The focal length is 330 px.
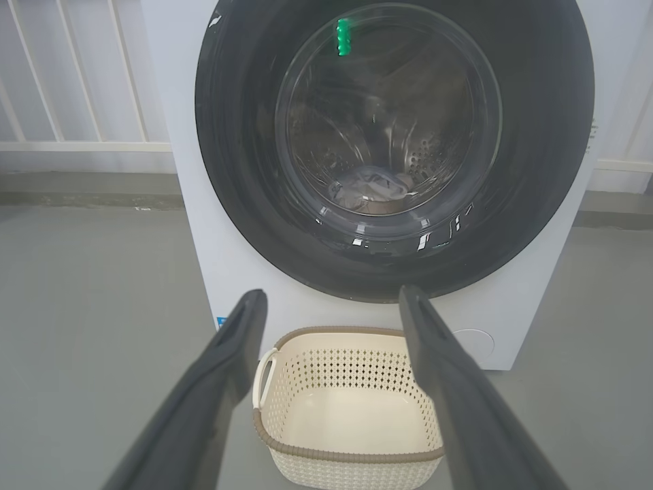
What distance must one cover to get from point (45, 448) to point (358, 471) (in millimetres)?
510

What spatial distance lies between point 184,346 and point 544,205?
0.693 meters

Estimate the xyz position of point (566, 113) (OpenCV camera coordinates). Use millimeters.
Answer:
(269, -147, 347)

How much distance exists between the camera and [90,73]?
1.153 m

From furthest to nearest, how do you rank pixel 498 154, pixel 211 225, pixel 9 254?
1. pixel 9 254
2. pixel 211 225
3. pixel 498 154

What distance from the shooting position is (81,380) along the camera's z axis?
0.636 metres

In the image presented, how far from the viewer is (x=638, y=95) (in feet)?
3.512

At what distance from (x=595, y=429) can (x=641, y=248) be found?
88.4 cm

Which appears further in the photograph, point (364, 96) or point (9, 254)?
point (9, 254)

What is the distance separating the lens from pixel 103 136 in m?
1.274

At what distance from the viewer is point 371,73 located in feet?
1.390

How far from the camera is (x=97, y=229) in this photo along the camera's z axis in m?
1.114

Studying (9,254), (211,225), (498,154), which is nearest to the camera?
(498,154)

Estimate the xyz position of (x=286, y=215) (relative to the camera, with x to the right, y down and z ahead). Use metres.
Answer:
(-0.057, -0.042, 0.474)

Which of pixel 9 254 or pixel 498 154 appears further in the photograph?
pixel 9 254

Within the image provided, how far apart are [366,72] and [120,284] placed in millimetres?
806

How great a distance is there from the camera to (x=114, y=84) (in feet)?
3.824

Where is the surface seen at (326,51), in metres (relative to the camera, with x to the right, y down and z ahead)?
(0.000, -0.237, 0.397)

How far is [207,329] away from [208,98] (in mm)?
514

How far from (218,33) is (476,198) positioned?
0.375m

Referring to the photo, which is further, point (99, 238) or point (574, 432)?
point (99, 238)

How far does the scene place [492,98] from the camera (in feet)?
1.248

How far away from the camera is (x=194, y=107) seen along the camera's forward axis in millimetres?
419
